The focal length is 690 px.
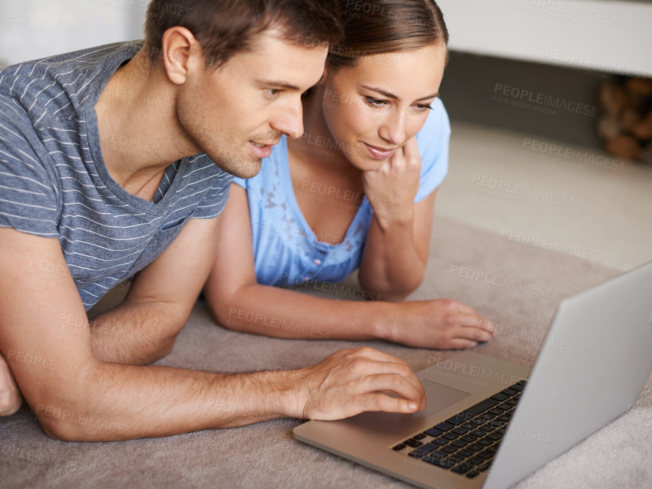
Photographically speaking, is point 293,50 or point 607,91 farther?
point 607,91

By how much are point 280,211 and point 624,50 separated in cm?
195

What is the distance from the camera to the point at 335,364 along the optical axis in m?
1.08

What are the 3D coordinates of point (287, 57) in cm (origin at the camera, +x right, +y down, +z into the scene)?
(-5, -26, 97)

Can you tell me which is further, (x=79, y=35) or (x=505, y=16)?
(x=79, y=35)

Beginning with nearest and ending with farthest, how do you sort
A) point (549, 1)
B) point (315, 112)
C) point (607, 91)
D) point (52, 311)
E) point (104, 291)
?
point (52, 311)
point (104, 291)
point (315, 112)
point (549, 1)
point (607, 91)

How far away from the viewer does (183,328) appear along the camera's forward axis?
1470mm

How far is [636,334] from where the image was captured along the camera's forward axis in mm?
981

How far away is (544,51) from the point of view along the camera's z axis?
116 inches

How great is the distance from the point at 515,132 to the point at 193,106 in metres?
3.37

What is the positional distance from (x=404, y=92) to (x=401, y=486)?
670 mm

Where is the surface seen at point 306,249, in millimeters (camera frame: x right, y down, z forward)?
(-43, 11, 1534)

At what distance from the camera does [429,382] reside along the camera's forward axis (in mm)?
1177

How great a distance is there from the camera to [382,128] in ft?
4.21

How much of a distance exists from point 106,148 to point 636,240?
1932 millimetres

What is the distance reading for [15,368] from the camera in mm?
927

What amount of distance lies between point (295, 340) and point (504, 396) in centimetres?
46

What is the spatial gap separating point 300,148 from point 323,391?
2.04 ft

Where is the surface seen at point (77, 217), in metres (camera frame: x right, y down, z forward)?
(-0.37, -0.04, 1.02)

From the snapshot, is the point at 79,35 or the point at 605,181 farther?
the point at 79,35

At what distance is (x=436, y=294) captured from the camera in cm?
178

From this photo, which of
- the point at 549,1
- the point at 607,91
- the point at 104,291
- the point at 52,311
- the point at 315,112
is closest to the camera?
the point at 52,311

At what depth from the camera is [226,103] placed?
996 mm
